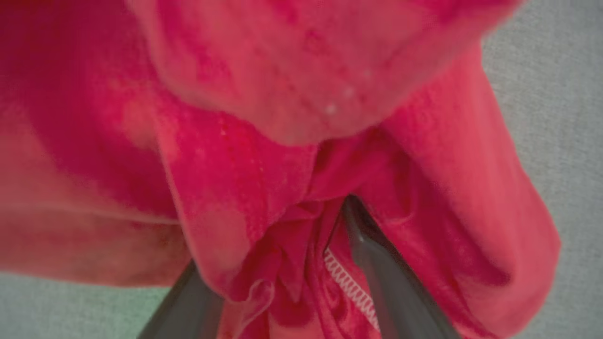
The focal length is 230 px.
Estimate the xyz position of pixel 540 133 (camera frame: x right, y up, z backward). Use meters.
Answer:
(0.115, 0.013, -0.106)

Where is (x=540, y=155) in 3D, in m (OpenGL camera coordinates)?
(0.115, 0.003, -0.106)

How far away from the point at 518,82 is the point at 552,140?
0.110 feet

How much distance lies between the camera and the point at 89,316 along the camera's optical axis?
0.326 ft

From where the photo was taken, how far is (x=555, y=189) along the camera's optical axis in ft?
0.351

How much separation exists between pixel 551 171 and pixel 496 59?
61 millimetres

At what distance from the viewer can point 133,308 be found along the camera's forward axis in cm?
9.9

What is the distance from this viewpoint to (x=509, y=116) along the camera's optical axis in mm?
105

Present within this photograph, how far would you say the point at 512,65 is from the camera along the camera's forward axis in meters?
0.106

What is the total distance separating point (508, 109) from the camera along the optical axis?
0.345 ft

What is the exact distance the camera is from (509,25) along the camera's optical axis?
0.107 m

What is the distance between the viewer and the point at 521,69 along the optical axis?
0.349ft

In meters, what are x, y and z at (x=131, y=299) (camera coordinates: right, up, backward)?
(-0.075, -0.061, -0.099)

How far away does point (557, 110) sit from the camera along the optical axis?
0.108 meters
